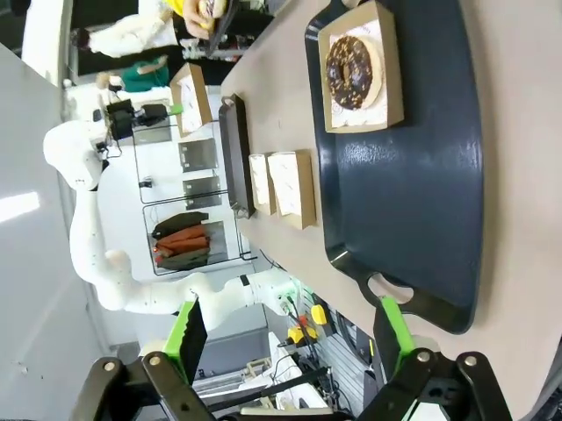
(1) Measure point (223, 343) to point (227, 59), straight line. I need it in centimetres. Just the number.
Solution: 385.9
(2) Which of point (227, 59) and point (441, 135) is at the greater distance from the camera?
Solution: point (227, 59)
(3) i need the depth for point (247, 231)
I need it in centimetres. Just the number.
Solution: 110.5
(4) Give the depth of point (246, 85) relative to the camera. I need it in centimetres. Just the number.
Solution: 84.8
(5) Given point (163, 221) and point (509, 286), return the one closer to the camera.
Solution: point (509, 286)
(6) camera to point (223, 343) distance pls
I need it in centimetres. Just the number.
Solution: 449.8
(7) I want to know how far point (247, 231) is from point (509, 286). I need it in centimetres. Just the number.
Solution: 93.4
